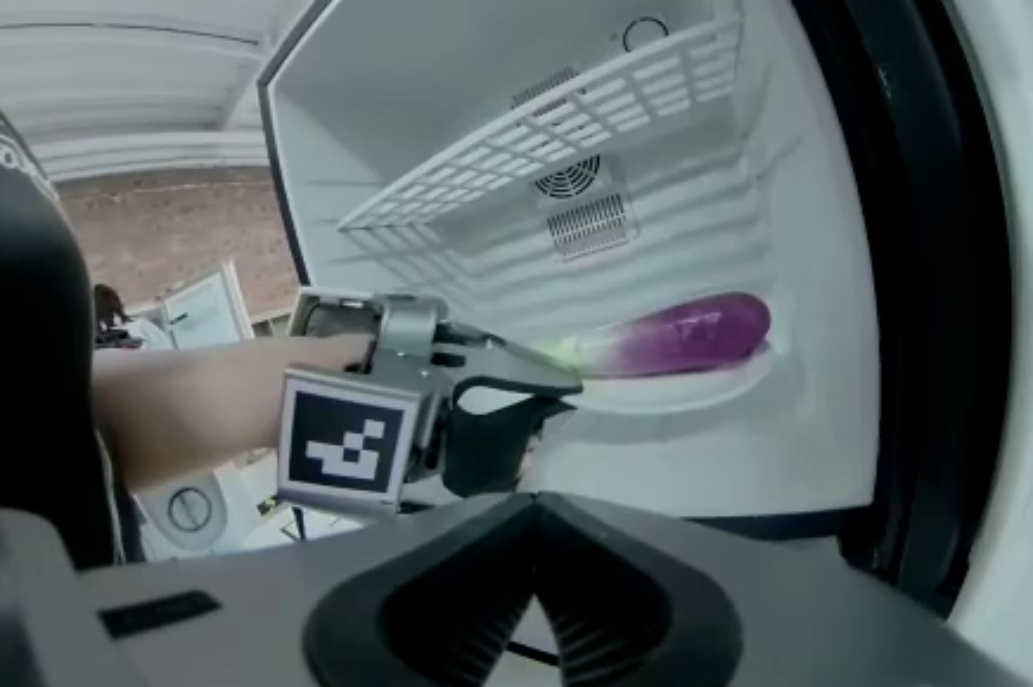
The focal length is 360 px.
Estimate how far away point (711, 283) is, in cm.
34.5
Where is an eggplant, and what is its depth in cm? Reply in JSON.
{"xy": [683, 328], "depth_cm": 23.2}
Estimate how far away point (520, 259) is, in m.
0.433
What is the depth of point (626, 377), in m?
0.253
